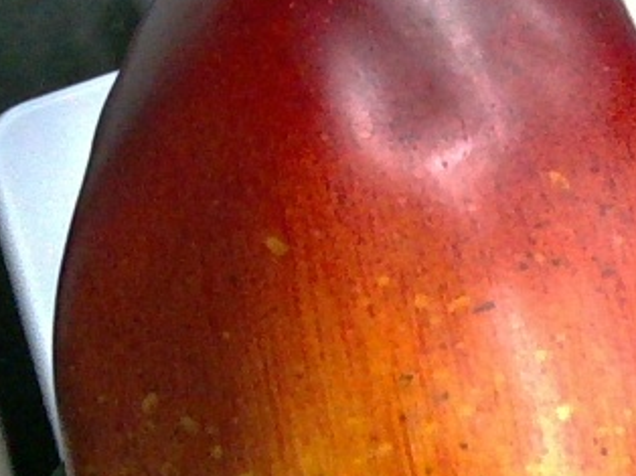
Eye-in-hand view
depth reading for the spot at pixel (3, 418) = 30 cm
distance from the spot at pixel (389, 65) to the spot at pixel (3, 418) = 27 cm
distance between the spot at pixel (341, 29) and the spot at pixel (547, 389) = 3 cm
the spot at pixel (211, 69) observed depth = 7 cm
depth of the spot at pixel (341, 29) = 7 cm
